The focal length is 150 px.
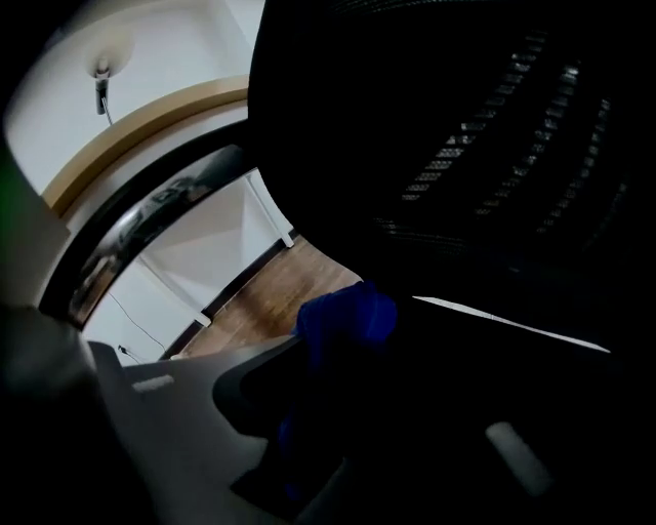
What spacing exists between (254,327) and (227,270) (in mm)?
530

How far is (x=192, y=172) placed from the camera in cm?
6.7

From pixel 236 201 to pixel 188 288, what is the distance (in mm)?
720

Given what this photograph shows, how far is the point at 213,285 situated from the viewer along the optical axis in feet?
3.342

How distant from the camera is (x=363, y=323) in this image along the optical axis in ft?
0.374

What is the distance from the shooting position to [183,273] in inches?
33.33

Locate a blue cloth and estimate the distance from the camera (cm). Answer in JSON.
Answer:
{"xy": [346, 319], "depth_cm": 11.3}

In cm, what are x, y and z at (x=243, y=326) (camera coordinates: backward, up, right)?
(-85.9, -41.7, -50.9)

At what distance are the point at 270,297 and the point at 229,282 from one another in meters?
0.424

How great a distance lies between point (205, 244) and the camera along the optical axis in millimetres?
926

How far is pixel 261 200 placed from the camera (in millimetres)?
1092

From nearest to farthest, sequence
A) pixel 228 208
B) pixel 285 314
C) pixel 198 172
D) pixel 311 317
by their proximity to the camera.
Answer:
1. pixel 198 172
2. pixel 311 317
3. pixel 285 314
4. pixel 228 208

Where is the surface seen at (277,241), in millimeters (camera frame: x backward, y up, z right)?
(-1333, 162, -424)

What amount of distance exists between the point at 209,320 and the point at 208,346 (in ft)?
0.691

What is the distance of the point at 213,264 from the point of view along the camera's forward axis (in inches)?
39.18

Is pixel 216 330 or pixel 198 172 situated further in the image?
pixel 216 330

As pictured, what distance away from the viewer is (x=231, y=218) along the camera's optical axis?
101.5cm

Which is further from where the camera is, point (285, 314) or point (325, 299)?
point (285, 314)
